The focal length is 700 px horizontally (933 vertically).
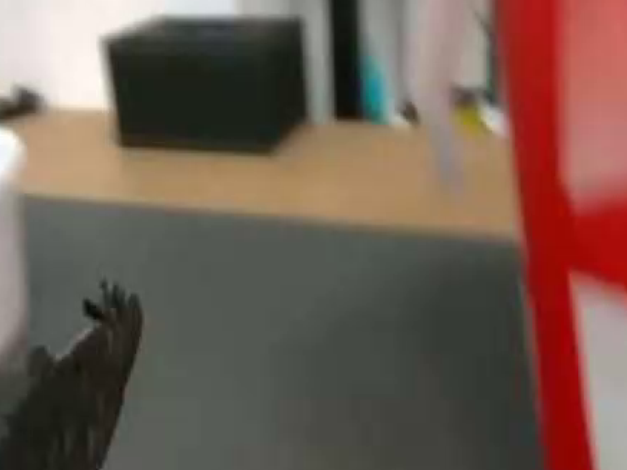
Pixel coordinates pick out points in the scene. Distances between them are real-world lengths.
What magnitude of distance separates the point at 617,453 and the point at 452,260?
354 mm

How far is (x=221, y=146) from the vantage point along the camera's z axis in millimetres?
801

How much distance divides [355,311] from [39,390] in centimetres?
40.8

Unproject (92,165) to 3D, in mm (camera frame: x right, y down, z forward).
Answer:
(-244, -57, 809)

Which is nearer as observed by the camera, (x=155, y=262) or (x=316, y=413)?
(x=316, y=413)

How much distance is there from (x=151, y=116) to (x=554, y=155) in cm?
66.9

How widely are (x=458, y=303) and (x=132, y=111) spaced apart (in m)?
0.479

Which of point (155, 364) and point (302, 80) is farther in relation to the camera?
point (302, 80)

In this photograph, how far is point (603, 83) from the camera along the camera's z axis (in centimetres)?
18.6

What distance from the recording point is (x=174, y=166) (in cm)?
78.6

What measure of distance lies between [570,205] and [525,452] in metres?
0.192

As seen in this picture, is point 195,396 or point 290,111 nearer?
point 195,396

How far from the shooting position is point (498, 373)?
0.421 m

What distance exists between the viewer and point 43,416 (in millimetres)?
96

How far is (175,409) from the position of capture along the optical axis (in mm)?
429

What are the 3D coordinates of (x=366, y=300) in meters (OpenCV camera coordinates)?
(0.040, 0.036, 0.507)

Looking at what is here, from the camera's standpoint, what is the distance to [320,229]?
614mm

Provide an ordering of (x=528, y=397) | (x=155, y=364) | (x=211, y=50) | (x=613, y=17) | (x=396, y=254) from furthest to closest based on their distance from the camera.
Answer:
(x=211, y=50)
(x=396, y=254)
(x=155, y=364)
(x=528, y=397)
(x=613, y=17)

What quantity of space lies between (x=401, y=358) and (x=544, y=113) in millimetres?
246

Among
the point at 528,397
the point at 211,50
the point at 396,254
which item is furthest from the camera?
the point at 211,50

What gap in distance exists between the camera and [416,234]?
0.587m

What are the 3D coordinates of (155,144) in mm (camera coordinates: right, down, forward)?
(-179, -77, 832)

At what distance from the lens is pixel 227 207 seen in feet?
2.234
